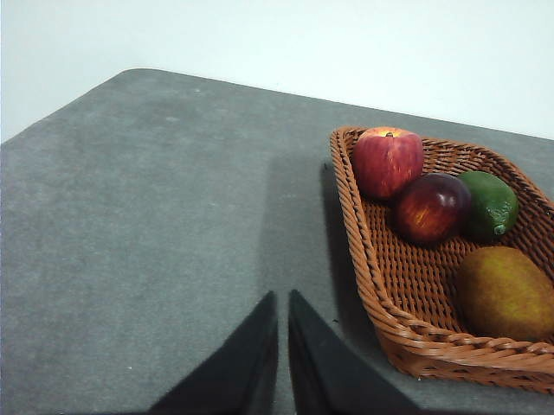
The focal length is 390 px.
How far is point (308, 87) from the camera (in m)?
0.703
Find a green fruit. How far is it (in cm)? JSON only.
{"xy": [491, 202], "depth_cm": 34.3}
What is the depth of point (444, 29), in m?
0.638
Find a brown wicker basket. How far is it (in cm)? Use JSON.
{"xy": [407, 334], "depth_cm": 19.6}
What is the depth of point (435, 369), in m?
0.231
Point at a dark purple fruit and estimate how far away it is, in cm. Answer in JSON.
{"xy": [430, 206], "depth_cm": 32.1}
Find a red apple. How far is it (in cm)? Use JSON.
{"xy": [387, 161], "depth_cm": 36.6}
